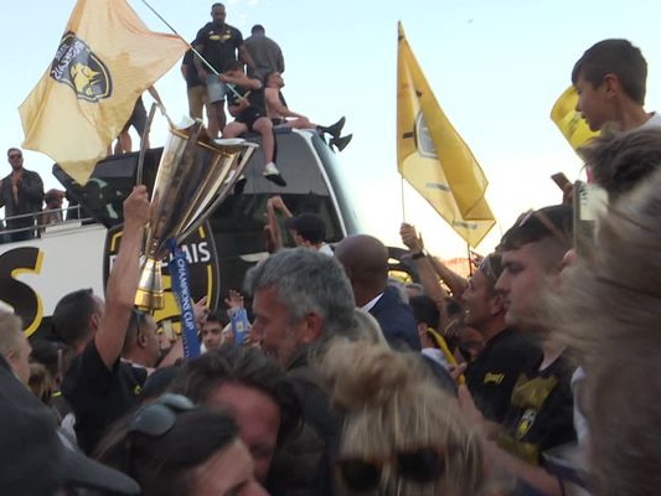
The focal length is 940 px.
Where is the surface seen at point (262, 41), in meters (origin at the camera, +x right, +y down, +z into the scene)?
(-0.77, -2.33, 10.60)

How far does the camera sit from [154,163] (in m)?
6.56

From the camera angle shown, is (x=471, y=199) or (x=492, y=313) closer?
(x=492, y=313)

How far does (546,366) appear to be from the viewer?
241 cm

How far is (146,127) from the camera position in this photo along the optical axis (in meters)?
4.40

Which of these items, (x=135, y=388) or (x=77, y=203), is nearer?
(x=135, y=388)

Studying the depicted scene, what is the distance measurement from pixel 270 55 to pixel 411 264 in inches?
126

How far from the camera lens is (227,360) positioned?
7.62ft

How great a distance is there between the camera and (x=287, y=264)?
2.85 metres

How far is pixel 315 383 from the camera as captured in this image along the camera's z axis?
2.20 meters

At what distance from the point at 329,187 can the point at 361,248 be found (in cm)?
560

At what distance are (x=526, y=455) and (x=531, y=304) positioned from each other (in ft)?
1.49

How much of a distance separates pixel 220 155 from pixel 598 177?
2.74 meters

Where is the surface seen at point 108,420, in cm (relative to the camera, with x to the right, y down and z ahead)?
(-62, 48, 262)

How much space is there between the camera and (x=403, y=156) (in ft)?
25.6

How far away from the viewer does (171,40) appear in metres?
8.87

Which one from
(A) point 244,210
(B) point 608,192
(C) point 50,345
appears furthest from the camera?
(A) point 244,210

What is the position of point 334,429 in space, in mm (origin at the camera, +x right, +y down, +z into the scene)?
(8, 397, 2055)

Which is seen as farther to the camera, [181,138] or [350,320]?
[181,138]

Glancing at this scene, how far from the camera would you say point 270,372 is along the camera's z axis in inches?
90.1

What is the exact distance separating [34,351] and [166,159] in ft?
5.55

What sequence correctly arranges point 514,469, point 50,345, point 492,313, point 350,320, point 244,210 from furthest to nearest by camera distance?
point 244,210, point 50,345, point 492,313, point 350,320, point 514,469

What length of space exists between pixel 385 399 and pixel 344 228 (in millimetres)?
7809
